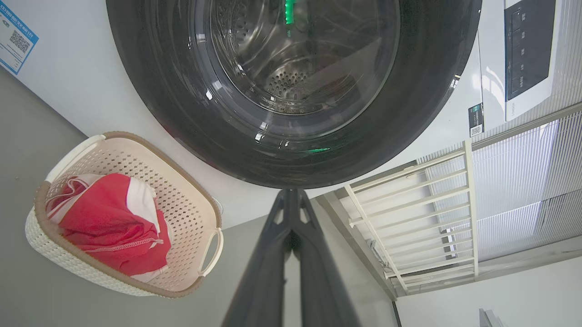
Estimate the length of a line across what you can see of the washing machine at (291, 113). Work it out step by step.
Actual span ≈ 89.6 cm
Endpoints: (60, 113), (521, 113)
Span in the image = 521 - 60 = 461 px
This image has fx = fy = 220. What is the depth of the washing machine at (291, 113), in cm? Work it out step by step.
Depth = focal length * actual span / span in the image = 220 * 89.6 / 461 = 42.8 cm
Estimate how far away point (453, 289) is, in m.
2.60
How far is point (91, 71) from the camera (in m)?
0.36
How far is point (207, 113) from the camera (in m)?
0.39
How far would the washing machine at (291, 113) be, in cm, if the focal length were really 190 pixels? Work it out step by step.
Depth = focal length * actual span / span in the image = 190 * 89.6 / 461 = 36.9 cm
